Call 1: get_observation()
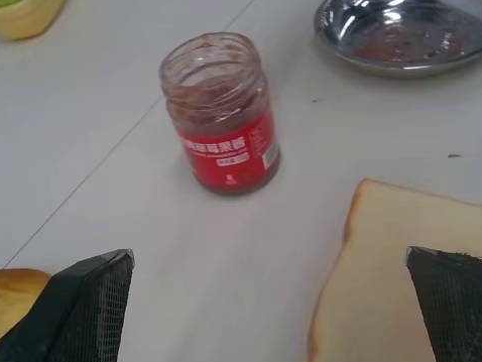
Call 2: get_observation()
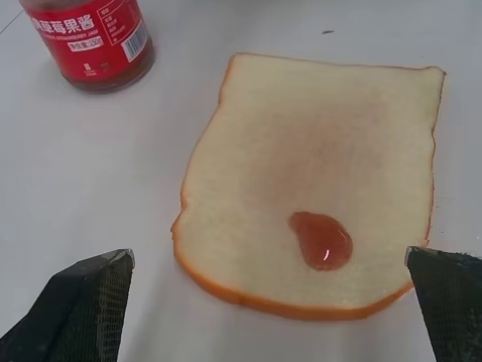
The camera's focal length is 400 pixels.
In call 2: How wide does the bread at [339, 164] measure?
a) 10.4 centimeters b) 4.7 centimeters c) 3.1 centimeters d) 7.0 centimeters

a

